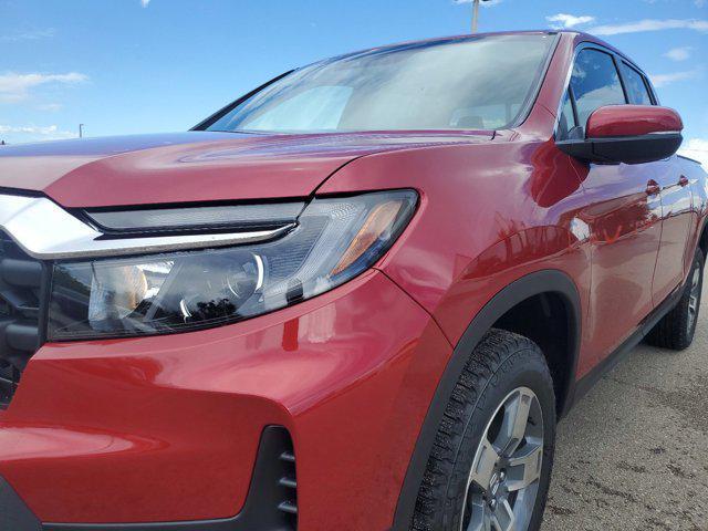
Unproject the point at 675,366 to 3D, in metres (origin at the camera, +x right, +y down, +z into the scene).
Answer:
(2.11, 0.66, 3.91)

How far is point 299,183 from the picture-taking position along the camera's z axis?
115 cm

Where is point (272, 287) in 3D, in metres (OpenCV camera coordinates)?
(-0.15, 0.04, 1.09)

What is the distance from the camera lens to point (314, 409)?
1.02m

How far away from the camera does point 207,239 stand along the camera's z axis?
1108mm

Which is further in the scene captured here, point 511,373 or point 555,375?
point 555,375

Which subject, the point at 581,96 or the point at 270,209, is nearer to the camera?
the point at 270,209

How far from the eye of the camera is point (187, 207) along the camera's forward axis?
3.72 ft

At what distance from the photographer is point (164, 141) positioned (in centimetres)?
160

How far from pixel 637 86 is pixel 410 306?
294 centimetres

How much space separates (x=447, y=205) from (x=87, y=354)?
2.49 feet

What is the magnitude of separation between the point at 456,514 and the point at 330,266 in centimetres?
67

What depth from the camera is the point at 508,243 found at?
1.44 meters

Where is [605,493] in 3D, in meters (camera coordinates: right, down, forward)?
(0.97, 0.88, 2.29)

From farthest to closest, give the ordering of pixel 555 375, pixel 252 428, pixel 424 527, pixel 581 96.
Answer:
pixel 581 96 > pixel 555 375 > pixel 424 527 > pixel 252 428

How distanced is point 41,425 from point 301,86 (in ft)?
6.56

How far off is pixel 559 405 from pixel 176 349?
1.43 meters

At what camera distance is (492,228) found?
1.38 m

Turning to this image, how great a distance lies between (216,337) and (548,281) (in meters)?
0.99

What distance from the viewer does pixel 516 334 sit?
1623mm

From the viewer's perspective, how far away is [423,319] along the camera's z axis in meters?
1.17

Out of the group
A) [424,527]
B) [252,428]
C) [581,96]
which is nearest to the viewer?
[252,428]
